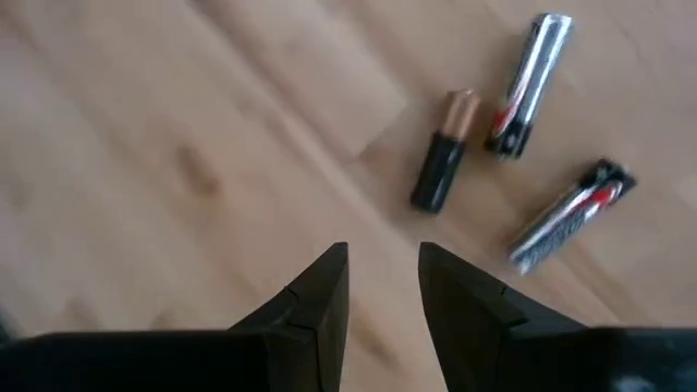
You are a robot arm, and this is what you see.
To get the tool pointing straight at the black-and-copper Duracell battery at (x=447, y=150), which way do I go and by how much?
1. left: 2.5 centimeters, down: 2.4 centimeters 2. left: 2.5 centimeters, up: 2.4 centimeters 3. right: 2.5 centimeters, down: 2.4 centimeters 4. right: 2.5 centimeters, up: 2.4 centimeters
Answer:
4.
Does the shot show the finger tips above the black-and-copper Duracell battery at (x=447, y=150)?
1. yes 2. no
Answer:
2.
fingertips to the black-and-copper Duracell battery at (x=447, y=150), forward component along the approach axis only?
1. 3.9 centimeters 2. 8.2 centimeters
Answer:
1.
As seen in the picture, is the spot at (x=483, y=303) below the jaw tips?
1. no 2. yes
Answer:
2.
